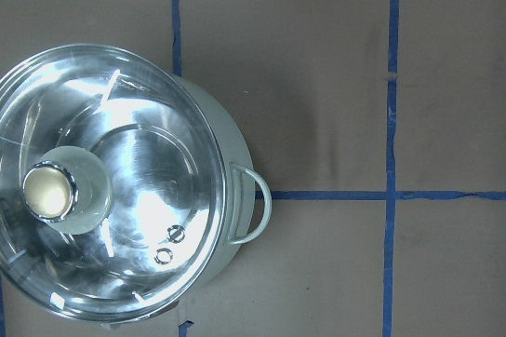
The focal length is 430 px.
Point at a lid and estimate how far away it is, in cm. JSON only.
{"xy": [98, 100], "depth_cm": 44.0}
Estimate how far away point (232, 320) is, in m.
0.52
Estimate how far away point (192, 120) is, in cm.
37.6
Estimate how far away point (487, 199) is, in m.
0.48
